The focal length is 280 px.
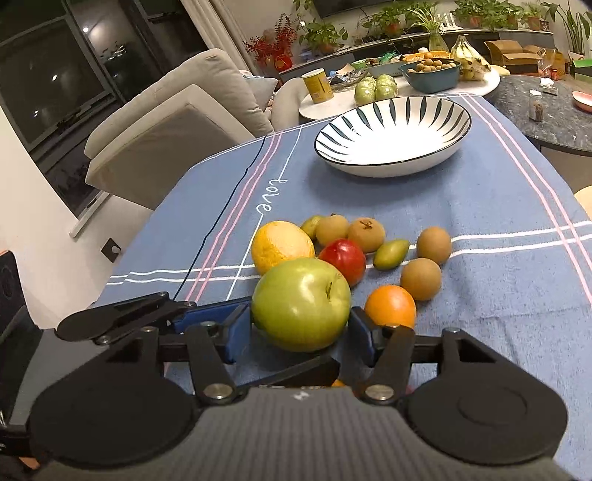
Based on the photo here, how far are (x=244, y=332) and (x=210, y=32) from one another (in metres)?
2.57

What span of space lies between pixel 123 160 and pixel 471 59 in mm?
1044

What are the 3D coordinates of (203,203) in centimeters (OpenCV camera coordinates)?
(-14.4, -6.4, 39.5)

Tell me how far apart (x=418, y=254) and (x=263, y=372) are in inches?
5.13

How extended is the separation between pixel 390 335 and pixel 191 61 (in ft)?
2.42

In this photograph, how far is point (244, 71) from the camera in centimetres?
111.2

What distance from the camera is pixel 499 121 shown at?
0.25 metres

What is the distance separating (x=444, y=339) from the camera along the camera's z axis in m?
0.08

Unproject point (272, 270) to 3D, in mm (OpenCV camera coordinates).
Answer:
(-14, 13, 139)

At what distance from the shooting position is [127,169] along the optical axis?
68.8cm

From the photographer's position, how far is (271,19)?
186.9 cm

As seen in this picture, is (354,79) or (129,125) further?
(354,79)

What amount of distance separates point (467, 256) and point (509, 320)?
0.06 m

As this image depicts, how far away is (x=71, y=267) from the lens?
33.54 inches

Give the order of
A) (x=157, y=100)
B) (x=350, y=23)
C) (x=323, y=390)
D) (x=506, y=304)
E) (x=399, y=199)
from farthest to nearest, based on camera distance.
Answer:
(x=350, y=23), (x=157, y=100), (x=399, y=199), (x=506, y=304), (x=323, y=390)

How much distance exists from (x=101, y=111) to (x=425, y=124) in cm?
155.8

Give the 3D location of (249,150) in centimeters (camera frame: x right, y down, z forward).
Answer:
(-8.9, -17.1, 47.1)

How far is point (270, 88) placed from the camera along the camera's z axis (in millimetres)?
826

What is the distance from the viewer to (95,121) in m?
1.04

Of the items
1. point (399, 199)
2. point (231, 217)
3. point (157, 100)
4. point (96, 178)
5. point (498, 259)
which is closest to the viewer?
point (498, 259)

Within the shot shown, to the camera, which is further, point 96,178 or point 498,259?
point 96,178

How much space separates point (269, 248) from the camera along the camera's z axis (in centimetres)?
19.3

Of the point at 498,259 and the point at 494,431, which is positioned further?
the point at 498,259
